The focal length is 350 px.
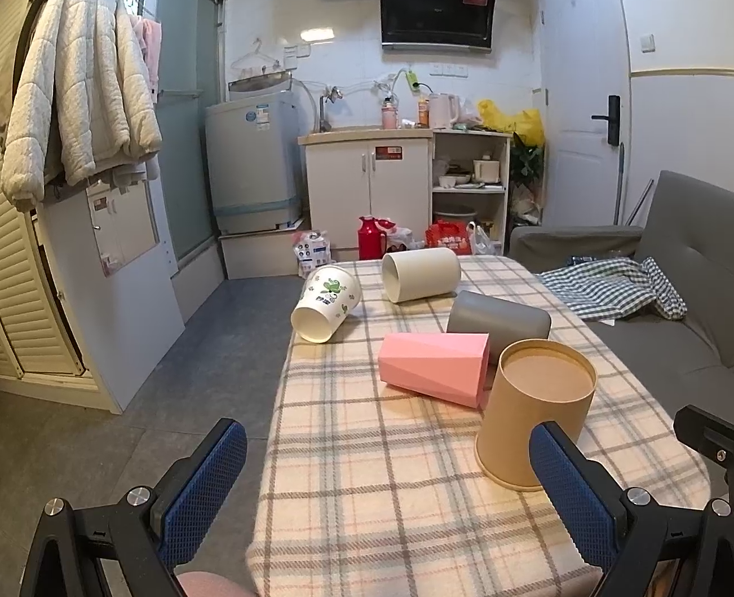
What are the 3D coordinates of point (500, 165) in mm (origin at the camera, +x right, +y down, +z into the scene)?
(825, -853, 1956)

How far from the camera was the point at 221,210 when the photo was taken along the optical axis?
190.0 centimetres

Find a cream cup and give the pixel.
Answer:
(421, 274)

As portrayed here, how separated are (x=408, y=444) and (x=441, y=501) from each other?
0.06 meters

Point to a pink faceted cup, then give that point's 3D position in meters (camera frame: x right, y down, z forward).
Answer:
(434,368), at (0.058, 0.061, 0.293)

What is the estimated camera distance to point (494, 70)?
6.226 feet

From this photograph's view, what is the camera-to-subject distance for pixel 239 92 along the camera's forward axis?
1.92 meters

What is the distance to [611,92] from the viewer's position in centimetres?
112.1

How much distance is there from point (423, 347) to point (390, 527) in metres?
0.16

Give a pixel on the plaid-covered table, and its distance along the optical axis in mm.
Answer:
(389, 480), 237 mm

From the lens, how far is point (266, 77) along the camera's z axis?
6.205 ft

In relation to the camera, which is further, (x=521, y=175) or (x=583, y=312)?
(x=521, y=175)

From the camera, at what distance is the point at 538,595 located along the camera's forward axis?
0.444ft

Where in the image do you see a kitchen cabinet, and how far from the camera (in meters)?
[369,187], 1.923 meters

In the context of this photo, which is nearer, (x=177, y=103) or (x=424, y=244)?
(x=177, y=103)

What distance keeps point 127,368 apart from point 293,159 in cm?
144.0

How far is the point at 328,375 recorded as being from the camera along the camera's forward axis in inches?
14.11

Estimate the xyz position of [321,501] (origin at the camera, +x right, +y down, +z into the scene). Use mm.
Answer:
(-36, 148, 222)

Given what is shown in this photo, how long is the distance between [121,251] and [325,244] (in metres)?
1.12

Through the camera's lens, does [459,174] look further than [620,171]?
Yes

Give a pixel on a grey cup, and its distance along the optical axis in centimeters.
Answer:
[499,322], 32.6 centimeters

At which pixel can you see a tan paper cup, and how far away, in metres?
(535, 412), 0.190 metres

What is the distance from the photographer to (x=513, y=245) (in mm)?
1118
